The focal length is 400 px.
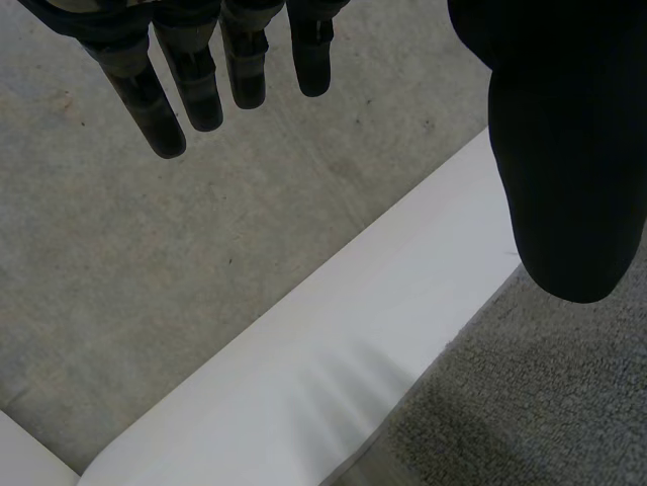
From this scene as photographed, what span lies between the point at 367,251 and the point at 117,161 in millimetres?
378

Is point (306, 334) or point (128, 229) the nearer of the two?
point (306, 334)

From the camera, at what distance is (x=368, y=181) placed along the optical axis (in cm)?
68.6

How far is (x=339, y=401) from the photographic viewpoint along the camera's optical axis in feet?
1.06

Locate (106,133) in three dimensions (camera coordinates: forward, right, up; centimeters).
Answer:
(55.0, -30.4, 15.8)

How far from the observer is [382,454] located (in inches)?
10.15

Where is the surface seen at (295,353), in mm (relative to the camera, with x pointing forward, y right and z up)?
(442, -32, -120)

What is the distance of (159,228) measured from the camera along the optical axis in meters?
0.58

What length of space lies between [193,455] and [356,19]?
2.184 ft

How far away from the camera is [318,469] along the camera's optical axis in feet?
0.90

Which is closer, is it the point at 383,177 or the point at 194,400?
the point at 194,400

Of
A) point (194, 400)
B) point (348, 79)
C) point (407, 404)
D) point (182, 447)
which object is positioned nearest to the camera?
point (407, 404)

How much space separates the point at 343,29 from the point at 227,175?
0.31m

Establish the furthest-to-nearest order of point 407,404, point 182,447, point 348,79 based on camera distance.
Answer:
point 348,79 → point 182,447 → point 407,404

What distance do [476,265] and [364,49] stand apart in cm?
46.3

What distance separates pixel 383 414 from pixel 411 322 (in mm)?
96

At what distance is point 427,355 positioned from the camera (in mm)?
308

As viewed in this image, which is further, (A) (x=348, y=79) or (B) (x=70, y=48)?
(A) (x=348, y=79)

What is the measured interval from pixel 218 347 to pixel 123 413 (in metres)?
0.17

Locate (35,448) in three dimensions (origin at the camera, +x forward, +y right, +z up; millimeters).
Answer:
(530, -388, -271)

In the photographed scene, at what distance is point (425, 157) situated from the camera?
718 millimetres

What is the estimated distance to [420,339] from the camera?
0.33m

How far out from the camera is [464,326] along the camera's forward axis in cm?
31.3
